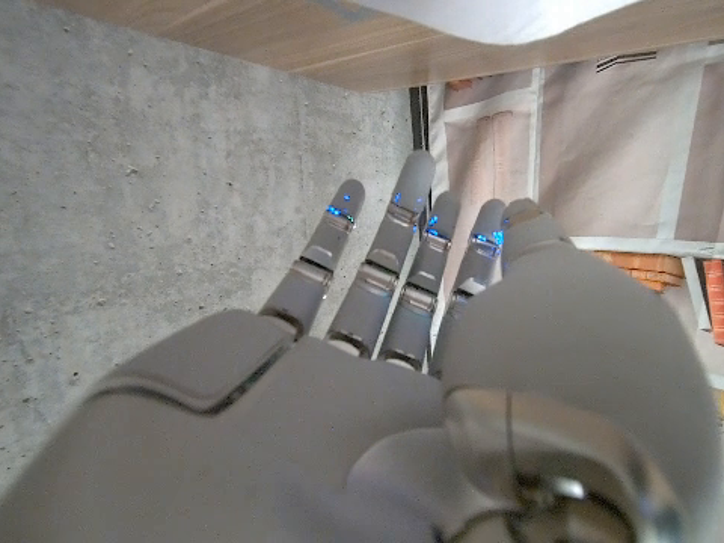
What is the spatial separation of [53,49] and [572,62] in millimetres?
530

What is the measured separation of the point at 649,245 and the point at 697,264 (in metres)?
0.051

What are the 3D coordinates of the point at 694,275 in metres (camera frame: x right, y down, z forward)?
(0.391, 0.004, 0.348)

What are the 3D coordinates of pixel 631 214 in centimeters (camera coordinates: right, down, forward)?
(33.9, -6.6, 38.4)

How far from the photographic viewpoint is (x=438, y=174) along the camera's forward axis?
1.878 feet

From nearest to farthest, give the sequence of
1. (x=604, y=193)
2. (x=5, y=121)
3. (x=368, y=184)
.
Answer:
(x=5, y=121) < (x=604, y=193) < (x=368, y=184)

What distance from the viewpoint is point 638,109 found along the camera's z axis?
0.361 metres

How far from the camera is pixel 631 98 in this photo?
1.197 ft

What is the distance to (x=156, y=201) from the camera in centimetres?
41.6

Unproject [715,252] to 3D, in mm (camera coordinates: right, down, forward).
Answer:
(399, -20, 332)

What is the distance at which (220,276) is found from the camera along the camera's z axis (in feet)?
1.602

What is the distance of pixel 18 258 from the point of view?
34.7cm

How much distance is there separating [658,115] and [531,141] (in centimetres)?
14.3

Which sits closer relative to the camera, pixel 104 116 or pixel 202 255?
pixel 104 116

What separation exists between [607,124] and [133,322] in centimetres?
61.4

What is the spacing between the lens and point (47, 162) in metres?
0.346

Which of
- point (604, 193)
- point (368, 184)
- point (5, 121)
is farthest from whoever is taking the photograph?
point (368, 184)

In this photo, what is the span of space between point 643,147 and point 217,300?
0.575 m

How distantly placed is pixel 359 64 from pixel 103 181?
0.312 metres

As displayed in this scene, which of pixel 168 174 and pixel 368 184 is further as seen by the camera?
pixel 368 184

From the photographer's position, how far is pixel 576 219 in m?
0.429

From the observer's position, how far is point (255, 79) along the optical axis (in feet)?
1.511
